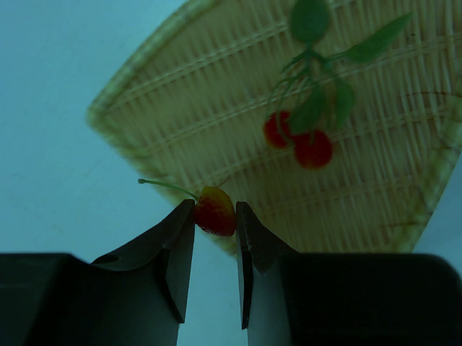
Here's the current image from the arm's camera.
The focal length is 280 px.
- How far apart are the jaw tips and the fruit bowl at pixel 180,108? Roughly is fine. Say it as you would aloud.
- Eight centimetres.
